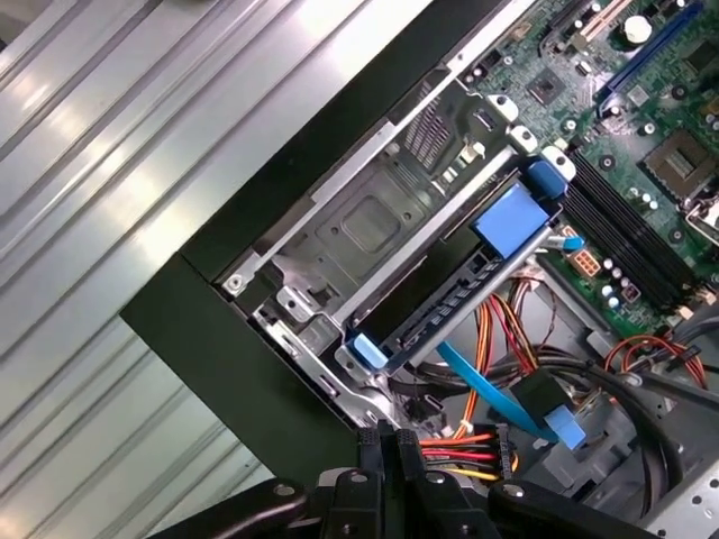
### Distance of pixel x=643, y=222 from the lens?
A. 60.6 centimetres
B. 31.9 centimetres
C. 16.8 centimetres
B

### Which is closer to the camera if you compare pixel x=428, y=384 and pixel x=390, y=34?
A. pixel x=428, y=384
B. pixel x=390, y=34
A

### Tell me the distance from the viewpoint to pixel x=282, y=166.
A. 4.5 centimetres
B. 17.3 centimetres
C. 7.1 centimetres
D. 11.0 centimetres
B

